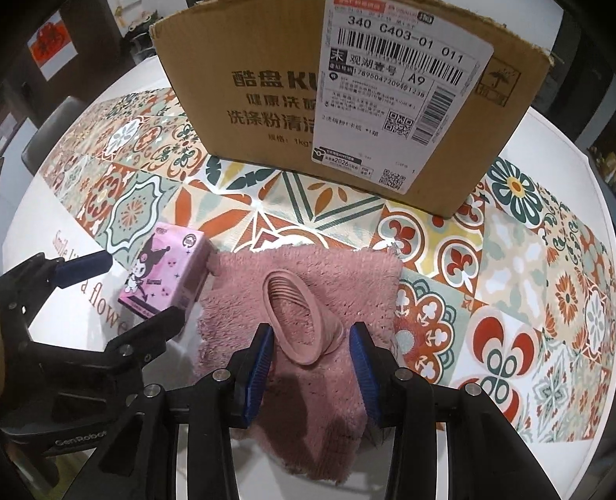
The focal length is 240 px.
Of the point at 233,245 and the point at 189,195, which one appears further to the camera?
the point at 189,195

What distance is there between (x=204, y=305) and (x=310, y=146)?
0.413 ft

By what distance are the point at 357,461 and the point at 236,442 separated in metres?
0.08

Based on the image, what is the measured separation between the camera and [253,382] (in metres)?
0.08

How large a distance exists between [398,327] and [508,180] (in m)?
0.21

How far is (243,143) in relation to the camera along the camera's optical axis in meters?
0.18

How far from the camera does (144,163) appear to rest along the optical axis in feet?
0.76

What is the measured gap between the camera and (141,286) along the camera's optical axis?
134 millimetres

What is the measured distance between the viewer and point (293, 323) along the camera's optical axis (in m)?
0.13

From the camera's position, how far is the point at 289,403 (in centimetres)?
10.6

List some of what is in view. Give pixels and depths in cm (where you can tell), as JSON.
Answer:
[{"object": "pink ribbed ring", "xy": [295, 321]}, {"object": "pack", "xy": [162, 276], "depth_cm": 13.7}, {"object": "pink fluffy cloth", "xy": [359, 283], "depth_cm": 13.2}, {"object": "white shipping label", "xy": [397, 91], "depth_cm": 9.5}]

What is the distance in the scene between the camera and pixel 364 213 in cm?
17.9

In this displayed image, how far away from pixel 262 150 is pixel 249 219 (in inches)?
2.28

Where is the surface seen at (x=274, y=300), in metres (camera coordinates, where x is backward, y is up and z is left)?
(-0.136, -0.029, 0.020)

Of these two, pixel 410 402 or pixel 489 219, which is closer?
pixel 410 402

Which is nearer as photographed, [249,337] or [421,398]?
[421,398]

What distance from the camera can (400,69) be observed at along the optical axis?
0.08 m

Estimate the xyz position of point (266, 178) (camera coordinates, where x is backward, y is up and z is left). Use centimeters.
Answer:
(-19.9, 6.2, 3.5)
